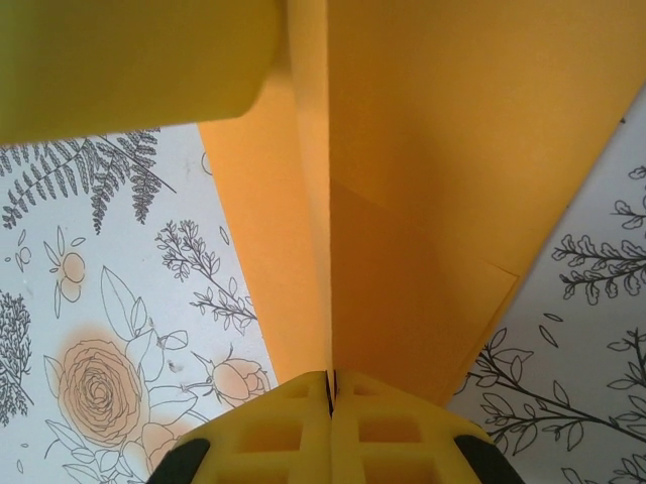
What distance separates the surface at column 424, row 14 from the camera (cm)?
8.8
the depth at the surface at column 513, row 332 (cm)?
9.0
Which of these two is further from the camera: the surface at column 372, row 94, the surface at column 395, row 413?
surface at column 372, row 94
